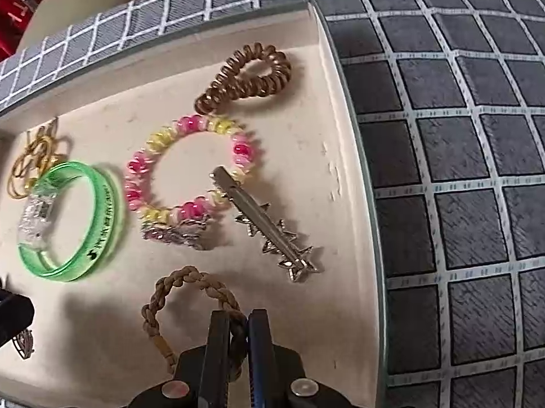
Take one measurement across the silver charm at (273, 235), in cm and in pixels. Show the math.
True size ≈ 6.2 cm
Edges: (212, 174), (310, 272)
Size in pixels = √((310 − 212)² + (272 − 174)²) = 139 px
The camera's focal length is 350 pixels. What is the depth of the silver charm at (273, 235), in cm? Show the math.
Depth = focal length × true size / size in pixels = 350 × 6.2 / 139 = 15.6 cm
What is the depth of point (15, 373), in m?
0.190
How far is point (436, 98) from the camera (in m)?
0.157
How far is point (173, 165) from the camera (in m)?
0.189
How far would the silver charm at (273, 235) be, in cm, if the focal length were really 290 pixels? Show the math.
Depth = focal length × true size / size in pixels = 290 × 6.2 / 139 = 12.9 cm
